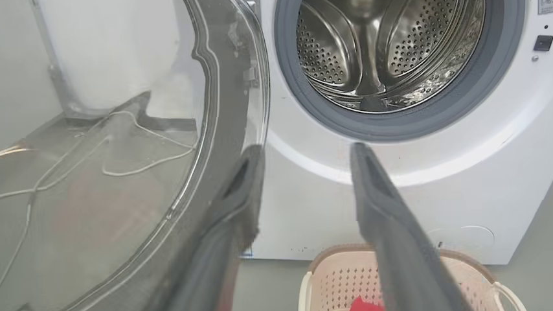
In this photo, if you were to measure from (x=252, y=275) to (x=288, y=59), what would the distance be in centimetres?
46.7

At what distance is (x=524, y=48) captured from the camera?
0.40 m

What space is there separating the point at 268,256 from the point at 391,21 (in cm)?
63.1

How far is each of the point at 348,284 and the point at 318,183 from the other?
19.6 centimetres

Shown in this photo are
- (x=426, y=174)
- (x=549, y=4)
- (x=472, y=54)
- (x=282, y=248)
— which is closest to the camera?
(x=549, y=4)

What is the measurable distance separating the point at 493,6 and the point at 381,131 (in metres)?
0.24

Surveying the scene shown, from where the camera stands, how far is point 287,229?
0.63 m

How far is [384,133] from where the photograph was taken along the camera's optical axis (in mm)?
507

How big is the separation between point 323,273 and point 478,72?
410mm

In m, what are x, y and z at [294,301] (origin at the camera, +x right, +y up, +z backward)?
(0.036, -0.284, -0.635)

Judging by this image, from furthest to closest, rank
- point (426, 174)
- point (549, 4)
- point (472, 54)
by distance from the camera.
point (426, 174) → point (472, 54) → point (549, 4)

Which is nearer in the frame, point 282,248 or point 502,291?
point 502,291

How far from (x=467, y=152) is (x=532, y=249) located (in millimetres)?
416

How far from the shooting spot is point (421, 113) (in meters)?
0.50

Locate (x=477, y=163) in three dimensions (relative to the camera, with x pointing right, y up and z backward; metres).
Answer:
(0.334, -0.015, -0.496)

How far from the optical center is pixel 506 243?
23.48 inches

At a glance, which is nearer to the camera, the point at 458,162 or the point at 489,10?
the point at 489,10

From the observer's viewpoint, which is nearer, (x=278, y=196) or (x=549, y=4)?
(x=549, y=4)

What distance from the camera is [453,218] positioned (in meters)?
0.57

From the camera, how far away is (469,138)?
1.608 ft

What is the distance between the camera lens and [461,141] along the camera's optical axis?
49.6 cm

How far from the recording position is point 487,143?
48.6 centimetres

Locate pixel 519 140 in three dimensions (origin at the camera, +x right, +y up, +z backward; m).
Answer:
(0.386, 0.022, -0.462)
